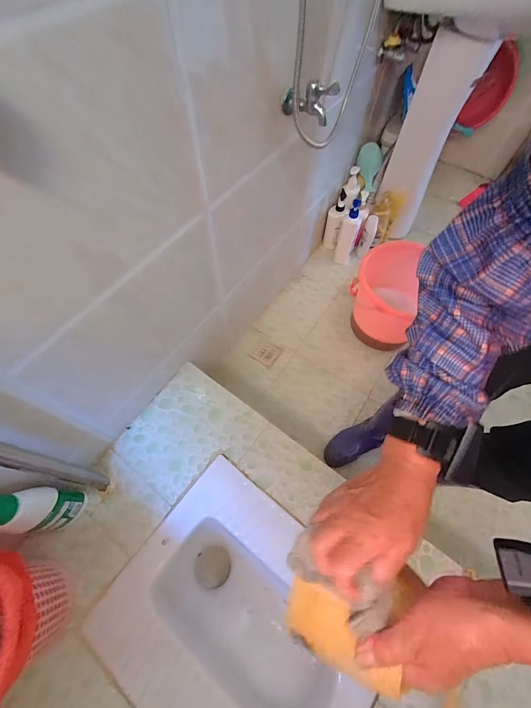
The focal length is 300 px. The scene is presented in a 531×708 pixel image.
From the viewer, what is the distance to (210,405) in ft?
2.621

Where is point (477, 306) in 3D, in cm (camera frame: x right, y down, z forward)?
(19.6, -4.4, 27.9)

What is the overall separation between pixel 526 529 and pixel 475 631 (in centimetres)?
83.2

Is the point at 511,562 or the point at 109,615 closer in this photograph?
the point at 511,562

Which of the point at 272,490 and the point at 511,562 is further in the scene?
the point at 272,490

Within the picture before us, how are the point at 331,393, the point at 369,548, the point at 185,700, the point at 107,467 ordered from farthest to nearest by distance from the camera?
the point at 331,393 > the point at 107,467 > the point at 185,700 > the point at 369,548

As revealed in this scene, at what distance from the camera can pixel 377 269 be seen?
0.932 m

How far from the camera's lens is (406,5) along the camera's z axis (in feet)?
1.751

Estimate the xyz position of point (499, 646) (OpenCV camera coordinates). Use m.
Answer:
(0.171, 0.213, 0.220)

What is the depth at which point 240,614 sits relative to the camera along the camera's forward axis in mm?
705

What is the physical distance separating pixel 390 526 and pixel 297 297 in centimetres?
95.0

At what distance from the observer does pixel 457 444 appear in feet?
1.024

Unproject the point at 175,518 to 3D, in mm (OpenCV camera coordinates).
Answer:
(-204, 375, 687)

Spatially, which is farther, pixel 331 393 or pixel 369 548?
pixel 331 393

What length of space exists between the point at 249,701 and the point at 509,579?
0.652 metres

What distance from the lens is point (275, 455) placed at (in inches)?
29.89

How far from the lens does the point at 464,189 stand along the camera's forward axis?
1256 millimetres

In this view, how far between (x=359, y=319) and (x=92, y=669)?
1.035 m

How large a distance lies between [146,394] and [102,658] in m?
0.520

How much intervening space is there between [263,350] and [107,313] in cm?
62.1

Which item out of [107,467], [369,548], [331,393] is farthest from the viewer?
[331,393]

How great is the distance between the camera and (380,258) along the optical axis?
2.931ft

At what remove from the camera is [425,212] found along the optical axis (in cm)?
124.9
